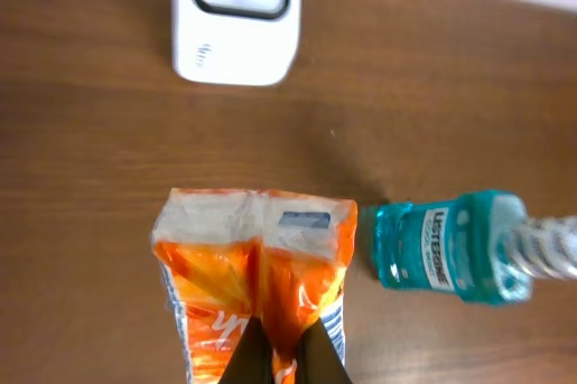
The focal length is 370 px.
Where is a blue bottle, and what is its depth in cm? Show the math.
Position in the image: (463, 246)
Opposite edges: (479, 191), (495, 304)
Size in pixels = sqrt((495 - 479)**2 + (304 - 191)**2) = 114 px
True size ~ 7.3 cm
Depth = focal length * true size / size in pixels = 370 * 7.3 / 114 = 23.7 cm
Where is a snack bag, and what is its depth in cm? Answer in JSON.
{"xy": [254, 245], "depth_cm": 8.4}
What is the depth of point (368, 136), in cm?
35.9
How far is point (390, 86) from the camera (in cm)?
37.5
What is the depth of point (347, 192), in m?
0.345
